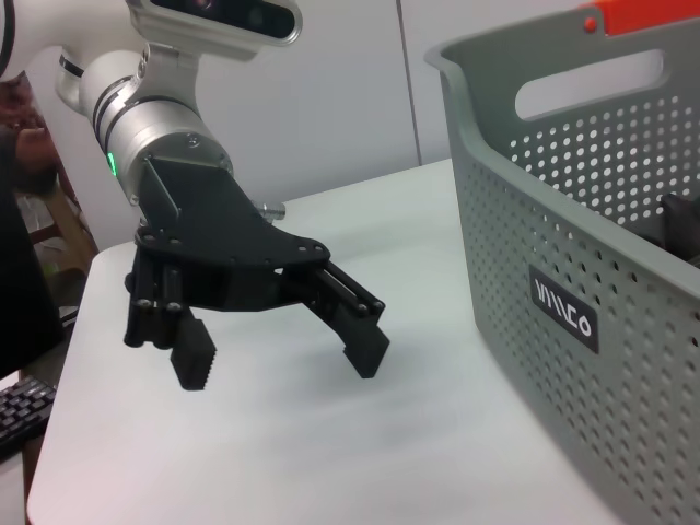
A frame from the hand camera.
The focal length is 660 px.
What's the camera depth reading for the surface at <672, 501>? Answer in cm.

about 25.4 cm

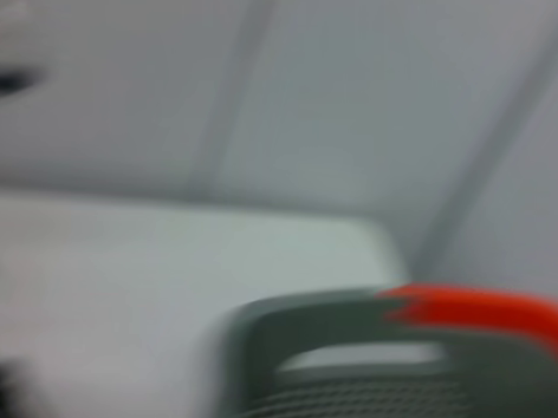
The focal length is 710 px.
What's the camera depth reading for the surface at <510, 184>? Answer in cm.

about 72.6 cm

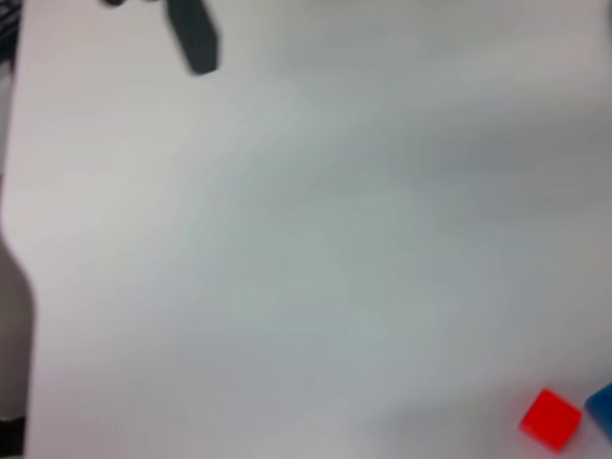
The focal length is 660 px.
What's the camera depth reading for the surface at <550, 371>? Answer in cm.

about 24.2 cm

